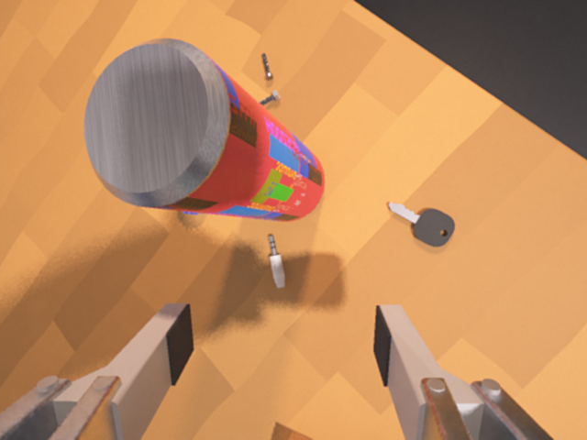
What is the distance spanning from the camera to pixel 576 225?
0.572 feet

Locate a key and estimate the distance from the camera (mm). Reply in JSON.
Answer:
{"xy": [428, 225], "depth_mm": 195}

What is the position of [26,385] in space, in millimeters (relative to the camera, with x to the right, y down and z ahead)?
(-229, 143, 297)

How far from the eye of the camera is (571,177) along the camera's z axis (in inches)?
6.92

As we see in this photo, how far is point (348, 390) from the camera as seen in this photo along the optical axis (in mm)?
210

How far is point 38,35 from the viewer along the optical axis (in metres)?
0.310

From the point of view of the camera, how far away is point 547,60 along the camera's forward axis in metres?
0.788

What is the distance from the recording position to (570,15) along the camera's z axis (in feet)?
2.545

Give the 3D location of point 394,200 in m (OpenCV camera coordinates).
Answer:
(0.065, -0.012, 0.205)

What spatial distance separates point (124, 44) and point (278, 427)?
316 mm

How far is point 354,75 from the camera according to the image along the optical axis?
0.217 meters

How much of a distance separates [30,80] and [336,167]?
0.295m

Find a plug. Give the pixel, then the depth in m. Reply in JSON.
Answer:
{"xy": [276, 264], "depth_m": 0.221}

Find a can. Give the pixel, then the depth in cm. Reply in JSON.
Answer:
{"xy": [193, 139], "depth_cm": 9.5}

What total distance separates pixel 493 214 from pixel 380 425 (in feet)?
0.480

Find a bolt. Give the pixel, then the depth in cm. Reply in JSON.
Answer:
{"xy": [270, 98], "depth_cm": 23.0}

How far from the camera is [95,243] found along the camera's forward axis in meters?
0.279
